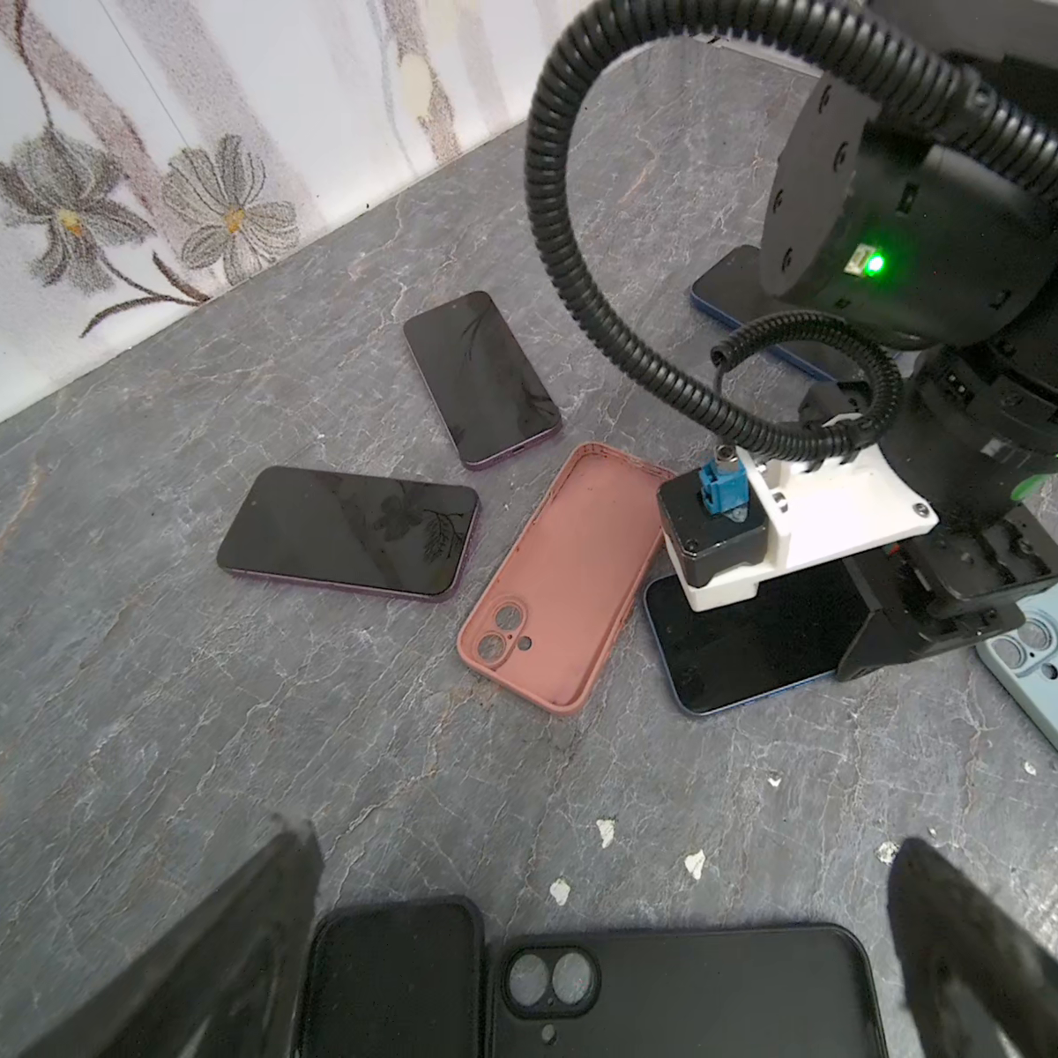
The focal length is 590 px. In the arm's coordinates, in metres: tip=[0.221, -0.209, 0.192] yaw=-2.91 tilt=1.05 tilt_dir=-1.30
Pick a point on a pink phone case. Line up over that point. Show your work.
Pink phone case: at (548, 619)
Spot straight below the gripper: (627, 912)
Gap right in the image ≈ -0.038 m
Gap up in the image ≈ 0.127 m
Image right, in the arm's axes = (cos(yaw), sin(yaw)) = (cos(-2.91), sin(-2.91)) = (-0.973, -0.230)
Image up, in the arm's axes = (-sin(yaw), cos(yaw)) = (0.230, -0.973)
Move = gap right · image right + gap up · image up = -0.038 · (-0.973, -0.230) + 0.127 · (0.230, -0.973) = (0.066, -0.115) m
Target = tip + move = (0.221, -0.209) + (0.066, -0.115) = (0.287, -0.324) m
Distance to move = √(0.066² + (-0.115)²) = 0.133 m
Lined up before the move (within 0.02 m)? 0.133 ≥ 0.02, so no
